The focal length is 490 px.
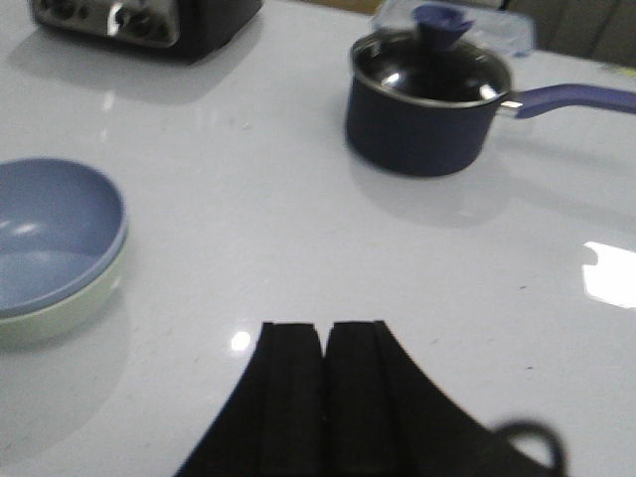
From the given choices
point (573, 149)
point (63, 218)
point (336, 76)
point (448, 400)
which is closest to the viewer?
point (448, 400)

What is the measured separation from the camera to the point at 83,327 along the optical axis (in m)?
0.360

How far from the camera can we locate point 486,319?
0.397 m

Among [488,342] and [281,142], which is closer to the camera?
[488,342]

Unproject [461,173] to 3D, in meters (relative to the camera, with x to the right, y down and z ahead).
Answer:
(0.163, -0.060, 0.545)

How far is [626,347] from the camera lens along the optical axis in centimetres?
38.9

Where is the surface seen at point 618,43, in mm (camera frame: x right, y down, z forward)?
(831, -503, 1348)

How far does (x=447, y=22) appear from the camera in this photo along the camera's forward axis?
48.3 cm

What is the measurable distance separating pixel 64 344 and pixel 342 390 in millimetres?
318

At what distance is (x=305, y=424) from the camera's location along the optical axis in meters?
0.081

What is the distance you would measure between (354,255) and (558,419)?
0.196m

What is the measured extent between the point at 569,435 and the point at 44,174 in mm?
422

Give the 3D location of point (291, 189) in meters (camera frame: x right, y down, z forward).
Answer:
(-0.024, -0.038, 0.498)

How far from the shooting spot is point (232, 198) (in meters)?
0.480

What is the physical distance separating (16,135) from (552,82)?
706 millimetres

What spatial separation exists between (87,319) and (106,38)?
1.467ft

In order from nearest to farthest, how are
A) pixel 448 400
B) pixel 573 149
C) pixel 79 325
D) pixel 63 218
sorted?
1. pixel 448 400
2. pixel 79 325
3. pixel 63 218
4. pixel 573 149

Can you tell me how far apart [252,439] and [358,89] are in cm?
46.5

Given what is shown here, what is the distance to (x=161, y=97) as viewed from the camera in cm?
60.6

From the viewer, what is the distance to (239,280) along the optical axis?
1.325 feet

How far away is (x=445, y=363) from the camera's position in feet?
1.194

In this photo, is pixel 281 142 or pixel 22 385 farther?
pixel 281 142

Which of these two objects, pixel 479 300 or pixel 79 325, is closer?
pixel 79 325
